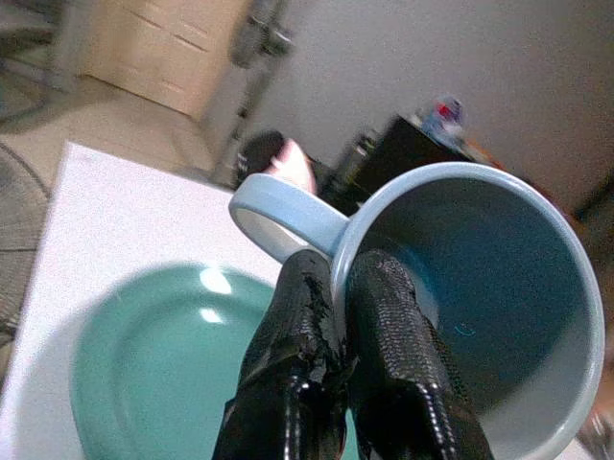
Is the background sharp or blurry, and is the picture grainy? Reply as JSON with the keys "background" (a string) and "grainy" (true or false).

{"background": "blurry", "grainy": true}

Between the surface at [348, 239] and the pale blue ceramic mug located at [481, 316], which is at greater depth? Reply in plain English.

Of the pair the surface at [348, 239] and the pale blue ceramic mug located at [481, 316], the one farther out is the pale blue ceramic mug located at [481, 316].

For the surface at [175, 332] and the surface at [539, 371], whose distance to the camera is larger? Reply in plain English.

Looking at the surface at [175, 332] and the surface at [539, 371], the one further back is the surface at [175, 332].

Which is the closer of the two, the surface at [186, 230] or the surface at [324, 308]? Reply in plain English.

Of the surface at [186, 230] and the surface at [324, 308], the shallower in depth is the surface at [324, 308].

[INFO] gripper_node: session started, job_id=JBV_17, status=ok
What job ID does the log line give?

JBV_17

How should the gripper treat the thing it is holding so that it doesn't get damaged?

Keep a firm but gentle grip on the mug's rim and lower it slowly so it doesn't drop or chip.

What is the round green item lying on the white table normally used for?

It is a plate, normally used for serving or holding food.

